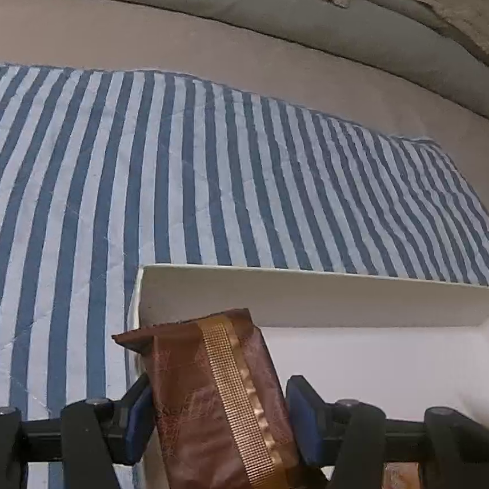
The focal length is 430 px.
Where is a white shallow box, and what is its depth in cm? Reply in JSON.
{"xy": [397, 345], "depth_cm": 29.7}
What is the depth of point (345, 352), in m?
0.279
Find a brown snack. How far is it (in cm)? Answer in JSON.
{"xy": [226, 438], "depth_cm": 11.9}
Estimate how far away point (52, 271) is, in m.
0.250
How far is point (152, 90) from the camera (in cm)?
39.3
